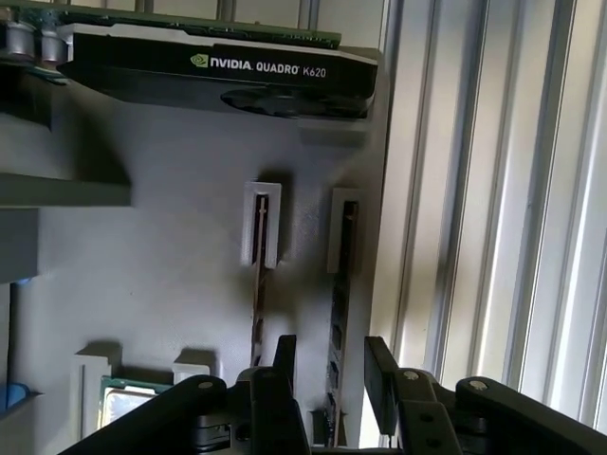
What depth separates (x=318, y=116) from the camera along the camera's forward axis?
0.512 ft

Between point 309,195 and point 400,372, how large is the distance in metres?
0.088

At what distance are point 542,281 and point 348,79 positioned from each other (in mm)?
148

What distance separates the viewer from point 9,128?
172 millimetres

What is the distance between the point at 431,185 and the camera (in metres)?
0.178

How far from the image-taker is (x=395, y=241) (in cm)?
18.0

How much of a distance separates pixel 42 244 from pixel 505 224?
222 mm

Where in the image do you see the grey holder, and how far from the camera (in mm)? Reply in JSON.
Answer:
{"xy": [249, 227], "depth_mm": 160}

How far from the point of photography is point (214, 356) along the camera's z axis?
180mm

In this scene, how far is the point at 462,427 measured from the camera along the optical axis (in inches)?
4.24

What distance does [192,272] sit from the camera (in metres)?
0.176

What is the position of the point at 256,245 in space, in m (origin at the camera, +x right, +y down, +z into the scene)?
(-0.020, 0.006, 0.162)

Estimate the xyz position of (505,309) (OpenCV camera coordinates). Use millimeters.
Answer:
(100, 39, 184)

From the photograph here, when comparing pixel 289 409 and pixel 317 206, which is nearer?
pixel 289 409

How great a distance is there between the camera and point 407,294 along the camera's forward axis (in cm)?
18.3

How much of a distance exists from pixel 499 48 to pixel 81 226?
0.700 feet

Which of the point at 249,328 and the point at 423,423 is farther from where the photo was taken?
the point at 249,328

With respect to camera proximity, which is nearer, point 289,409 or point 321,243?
point 289,409
